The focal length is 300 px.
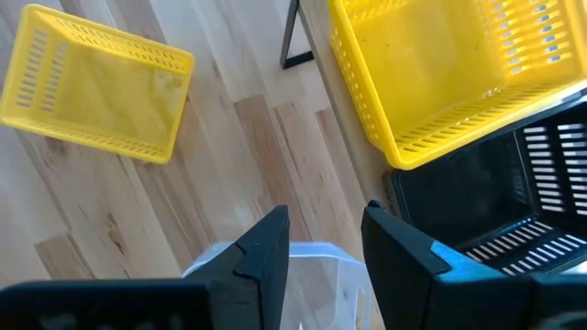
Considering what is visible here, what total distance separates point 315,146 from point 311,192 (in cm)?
6.1

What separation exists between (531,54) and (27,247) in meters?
0.520

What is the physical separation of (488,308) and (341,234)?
0.360 metres

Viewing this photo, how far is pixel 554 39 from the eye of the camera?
0.666 feet

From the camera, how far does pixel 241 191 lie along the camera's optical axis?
0.369m

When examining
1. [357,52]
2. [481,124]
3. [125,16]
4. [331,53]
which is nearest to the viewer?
[357,52]

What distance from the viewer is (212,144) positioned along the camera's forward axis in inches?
14.08

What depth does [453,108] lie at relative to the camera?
237mm

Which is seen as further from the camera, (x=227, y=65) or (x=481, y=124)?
(x=227, y=65)

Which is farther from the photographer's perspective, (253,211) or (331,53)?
(253,211)

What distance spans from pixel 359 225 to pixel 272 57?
0.801 ft

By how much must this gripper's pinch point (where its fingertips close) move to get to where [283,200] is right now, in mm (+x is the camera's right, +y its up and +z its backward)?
(-28, -25, -270)

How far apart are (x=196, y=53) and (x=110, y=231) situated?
23.1cm

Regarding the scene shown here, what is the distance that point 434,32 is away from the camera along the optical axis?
0.234 meters

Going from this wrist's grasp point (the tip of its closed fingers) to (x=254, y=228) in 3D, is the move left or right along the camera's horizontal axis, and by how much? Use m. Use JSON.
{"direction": "left", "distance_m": 0.023}

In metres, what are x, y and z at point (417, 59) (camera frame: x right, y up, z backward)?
(0.095, 0.084, -0.234)

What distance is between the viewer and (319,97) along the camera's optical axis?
37.7 centimetres

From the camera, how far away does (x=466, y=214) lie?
0.935 feet

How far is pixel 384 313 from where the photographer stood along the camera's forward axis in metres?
0.084

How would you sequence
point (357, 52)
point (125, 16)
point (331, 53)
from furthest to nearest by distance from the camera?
point (125, 16) > point (331, 53) > point (357, 52)

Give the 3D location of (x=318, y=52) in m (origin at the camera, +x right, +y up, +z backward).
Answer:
(0.016, 0.085, -0.224)

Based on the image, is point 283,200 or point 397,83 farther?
point 283,200

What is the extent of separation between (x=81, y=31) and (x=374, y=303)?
0.473m

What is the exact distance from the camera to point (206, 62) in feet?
1.144

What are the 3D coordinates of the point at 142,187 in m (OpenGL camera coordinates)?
(-0.182, -0.025, -0.347)

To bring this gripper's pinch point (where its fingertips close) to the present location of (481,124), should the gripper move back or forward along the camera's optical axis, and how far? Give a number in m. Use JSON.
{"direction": "forward", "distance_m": 0.074}

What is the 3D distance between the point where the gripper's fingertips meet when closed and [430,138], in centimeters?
11.9
